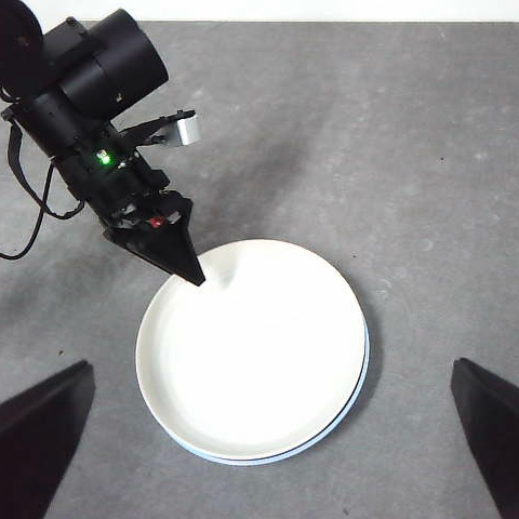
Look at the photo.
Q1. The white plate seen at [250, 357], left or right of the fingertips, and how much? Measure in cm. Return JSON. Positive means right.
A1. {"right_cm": -2.1}

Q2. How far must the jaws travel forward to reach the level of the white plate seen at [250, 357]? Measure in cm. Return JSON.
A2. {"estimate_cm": 28.2}

